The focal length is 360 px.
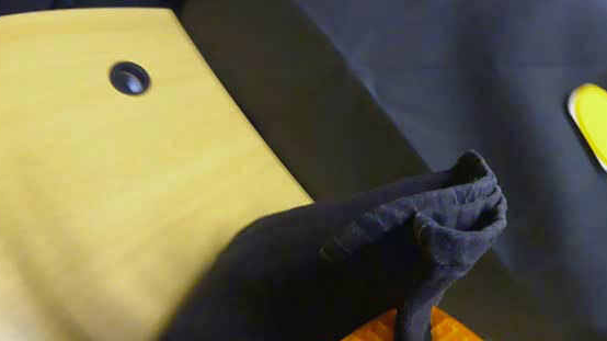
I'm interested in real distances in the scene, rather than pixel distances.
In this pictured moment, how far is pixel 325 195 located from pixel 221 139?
15.5 cm

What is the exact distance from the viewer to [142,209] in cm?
29.2

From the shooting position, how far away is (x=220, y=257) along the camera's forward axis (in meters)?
0.307

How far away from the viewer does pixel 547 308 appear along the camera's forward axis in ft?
1.218

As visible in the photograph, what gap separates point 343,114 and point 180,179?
19.0 cm

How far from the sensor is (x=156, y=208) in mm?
304

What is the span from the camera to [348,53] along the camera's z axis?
0.345 meters

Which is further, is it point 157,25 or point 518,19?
point 157,25

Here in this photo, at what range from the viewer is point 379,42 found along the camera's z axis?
0.328 meters

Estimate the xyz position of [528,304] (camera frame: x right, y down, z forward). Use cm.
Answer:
(30.0, 22.0, 38.2)

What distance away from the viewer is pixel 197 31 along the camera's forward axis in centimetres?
45.8

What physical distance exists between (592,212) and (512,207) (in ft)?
0.334

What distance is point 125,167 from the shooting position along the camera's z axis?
304mm

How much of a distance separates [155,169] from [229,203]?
92 mm

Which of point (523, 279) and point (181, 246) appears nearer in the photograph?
point (181, 246)

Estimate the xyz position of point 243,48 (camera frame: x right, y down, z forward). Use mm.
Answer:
(-84, -168, 414)

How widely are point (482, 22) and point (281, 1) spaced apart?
21.8cm

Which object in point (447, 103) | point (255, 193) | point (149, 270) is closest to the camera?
point (149, 270)

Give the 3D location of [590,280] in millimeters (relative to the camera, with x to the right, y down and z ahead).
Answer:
(366, 174, 328)

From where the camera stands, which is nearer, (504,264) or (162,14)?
(504,264)

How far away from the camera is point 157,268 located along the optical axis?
266 mm

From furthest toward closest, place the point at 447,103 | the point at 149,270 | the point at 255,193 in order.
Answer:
the point at 255,193, the point at 447,103, the point at 149,270

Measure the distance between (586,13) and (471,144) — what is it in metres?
0.202
